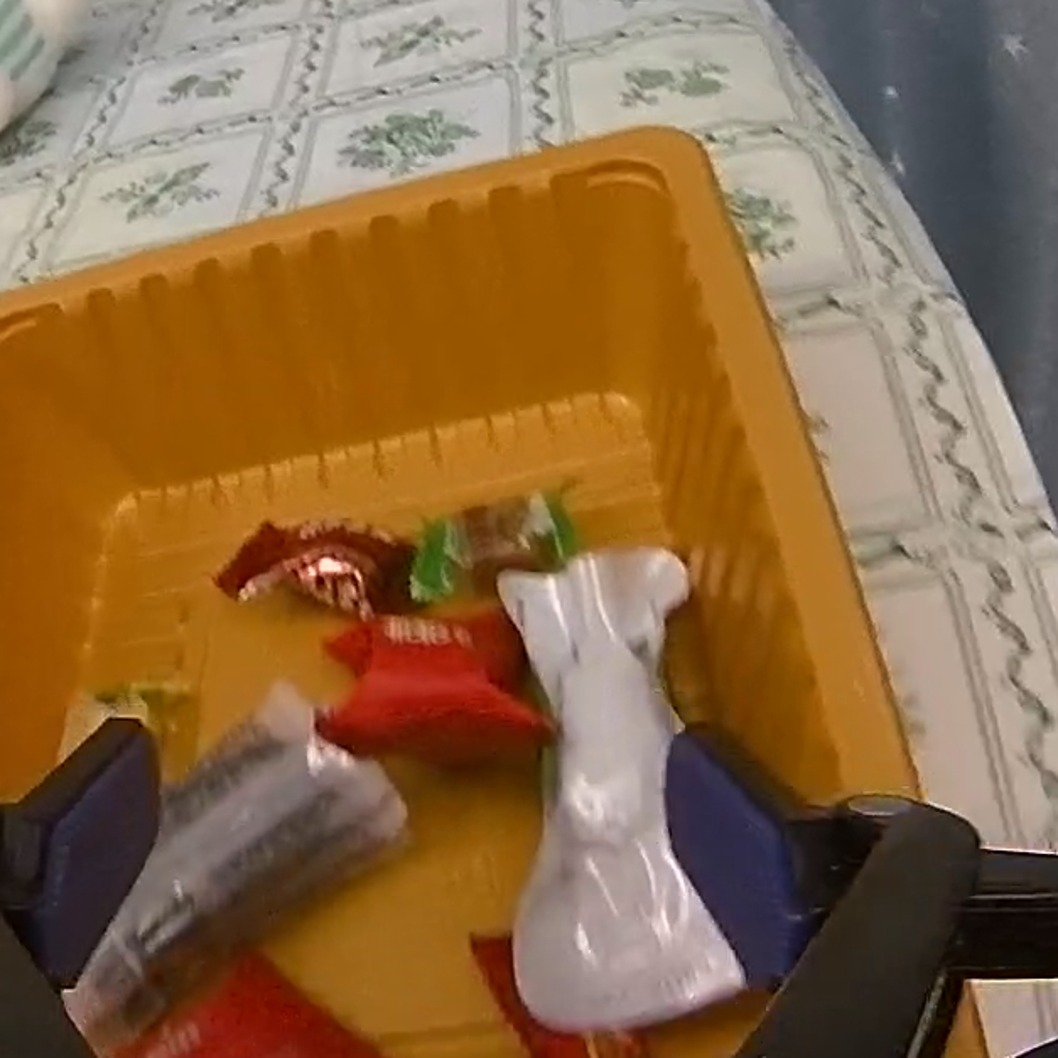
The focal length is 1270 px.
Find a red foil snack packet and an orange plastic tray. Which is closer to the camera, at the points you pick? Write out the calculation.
Red foil snack packet: pixel (429, 696), depth ≈ 25.1 cm
Orange plastic tray: pixel (561, 316), depth ≈ 33.7 cm
Depths: 25.1 < 33.7
Closer to the camera: red foil snack packet
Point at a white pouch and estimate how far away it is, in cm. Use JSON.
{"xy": [616, 932], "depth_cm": 20.7}
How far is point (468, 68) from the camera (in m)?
0.493
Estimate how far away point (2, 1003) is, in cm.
6.7
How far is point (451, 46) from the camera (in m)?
0.512
